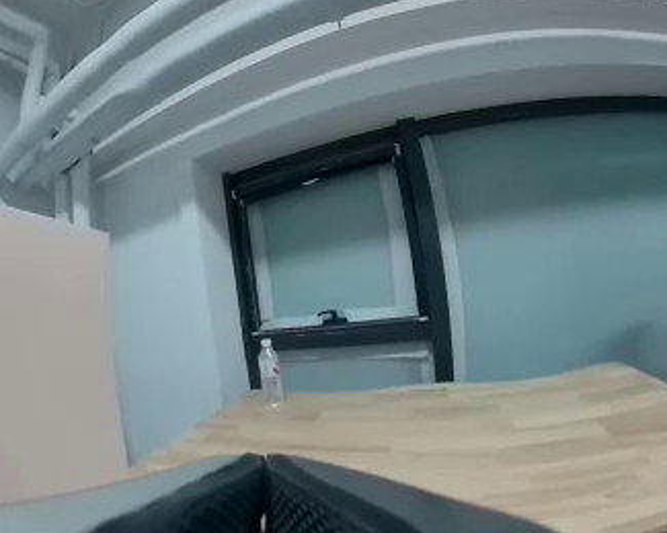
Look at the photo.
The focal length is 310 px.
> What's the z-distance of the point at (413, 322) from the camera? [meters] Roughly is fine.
1.35 m
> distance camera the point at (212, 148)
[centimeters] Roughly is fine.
130 cm
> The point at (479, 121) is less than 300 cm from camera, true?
yes
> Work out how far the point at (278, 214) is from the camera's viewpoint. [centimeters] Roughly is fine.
158 cm
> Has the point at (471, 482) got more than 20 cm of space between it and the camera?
yes
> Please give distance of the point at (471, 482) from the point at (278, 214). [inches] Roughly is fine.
55 in
